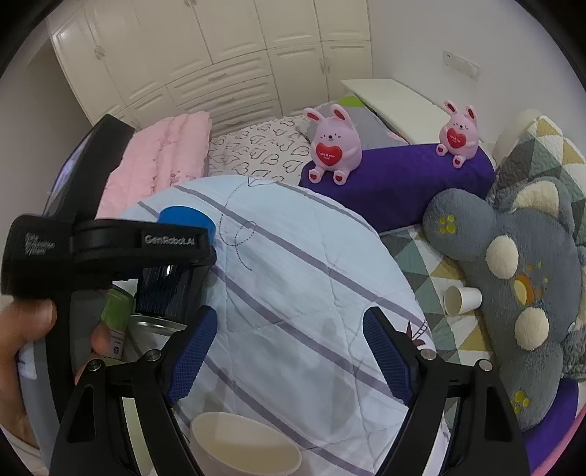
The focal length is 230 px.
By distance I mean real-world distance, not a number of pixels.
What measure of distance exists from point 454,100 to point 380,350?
120.5 cm

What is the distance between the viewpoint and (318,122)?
39.9 cm

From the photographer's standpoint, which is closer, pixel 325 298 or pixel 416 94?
pixel 325 298

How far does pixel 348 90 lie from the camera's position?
3.436 feet

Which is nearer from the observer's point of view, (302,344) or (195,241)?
(195,241)

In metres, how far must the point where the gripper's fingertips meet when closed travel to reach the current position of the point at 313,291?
0.061

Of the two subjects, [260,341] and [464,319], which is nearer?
[260,341]

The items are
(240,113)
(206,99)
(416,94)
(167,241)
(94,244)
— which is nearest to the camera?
(94,244)

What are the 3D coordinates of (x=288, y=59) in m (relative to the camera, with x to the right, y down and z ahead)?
(-0.008, -1.368, 1.189)

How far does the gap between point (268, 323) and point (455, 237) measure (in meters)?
0.495

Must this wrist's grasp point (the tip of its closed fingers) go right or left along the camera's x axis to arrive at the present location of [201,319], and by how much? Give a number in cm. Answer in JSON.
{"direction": "left", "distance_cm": 4.3}

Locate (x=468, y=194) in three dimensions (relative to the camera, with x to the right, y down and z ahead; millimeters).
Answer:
(432, -135, 406)

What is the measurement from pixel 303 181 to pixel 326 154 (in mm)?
94

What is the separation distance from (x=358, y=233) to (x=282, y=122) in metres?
1.235

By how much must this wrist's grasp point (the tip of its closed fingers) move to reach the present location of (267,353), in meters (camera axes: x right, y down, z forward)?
(-0.018, 0.045, 0.037)

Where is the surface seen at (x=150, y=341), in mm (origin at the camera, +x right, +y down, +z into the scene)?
(-142, 93, 186)

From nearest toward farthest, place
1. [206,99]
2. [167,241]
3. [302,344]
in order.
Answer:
[167,241]
[302,344]
[206,99]

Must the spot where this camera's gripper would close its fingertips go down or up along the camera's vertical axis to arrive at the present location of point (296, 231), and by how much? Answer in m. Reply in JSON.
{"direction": "up", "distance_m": 0.056}

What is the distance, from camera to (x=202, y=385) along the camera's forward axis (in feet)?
0.517

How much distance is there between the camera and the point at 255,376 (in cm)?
15.7

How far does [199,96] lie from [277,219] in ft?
5.584

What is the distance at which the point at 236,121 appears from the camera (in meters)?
1.556

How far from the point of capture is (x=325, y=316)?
0.173 m

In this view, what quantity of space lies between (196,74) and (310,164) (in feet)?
4.753

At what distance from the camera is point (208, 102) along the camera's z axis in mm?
1372

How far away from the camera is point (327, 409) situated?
13.4 centimetres

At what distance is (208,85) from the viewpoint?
4.132 ft
